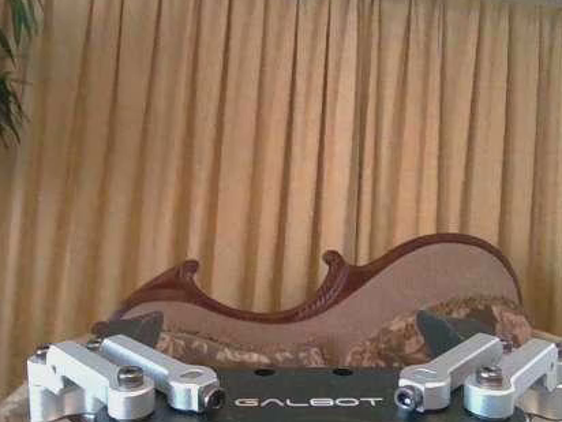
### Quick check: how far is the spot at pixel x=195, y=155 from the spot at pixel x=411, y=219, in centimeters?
114.3 cm

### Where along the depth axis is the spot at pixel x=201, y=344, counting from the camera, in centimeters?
181.8 cm

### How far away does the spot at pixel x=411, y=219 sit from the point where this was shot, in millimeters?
2787 mm

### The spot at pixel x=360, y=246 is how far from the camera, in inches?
107.7 in

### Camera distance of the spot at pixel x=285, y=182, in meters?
2.659 m

